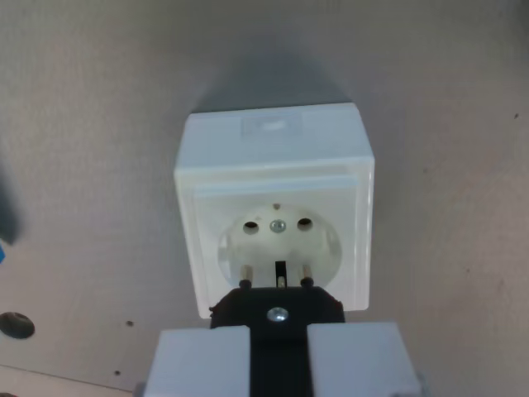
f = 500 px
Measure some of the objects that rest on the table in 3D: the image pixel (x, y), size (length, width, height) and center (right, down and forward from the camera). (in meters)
1. white power socket: [259, 189]; [0.059, 0.057, 0.051]; [0.004, 0.002, 0.180] m

